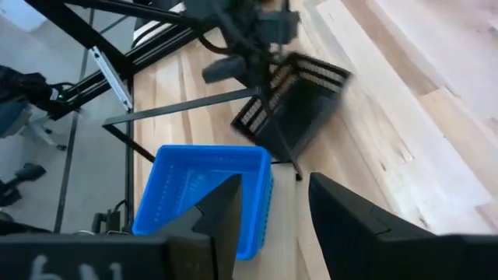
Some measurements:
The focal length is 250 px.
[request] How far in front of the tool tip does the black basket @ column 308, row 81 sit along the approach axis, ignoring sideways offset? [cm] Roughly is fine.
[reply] 34 centimetres along the approach axis.
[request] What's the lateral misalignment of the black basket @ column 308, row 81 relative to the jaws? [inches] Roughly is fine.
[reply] Roughly 3 inches to the right.
